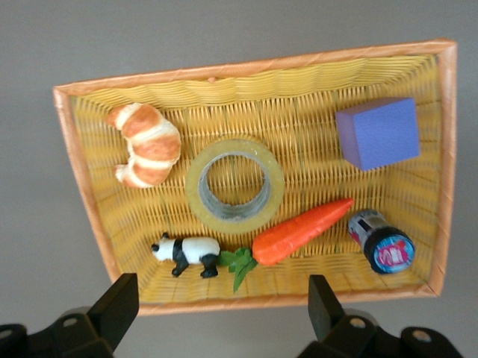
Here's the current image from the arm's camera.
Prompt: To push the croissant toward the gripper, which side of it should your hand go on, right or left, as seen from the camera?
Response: Left

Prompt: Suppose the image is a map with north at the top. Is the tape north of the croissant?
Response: No

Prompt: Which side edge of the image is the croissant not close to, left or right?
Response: Right

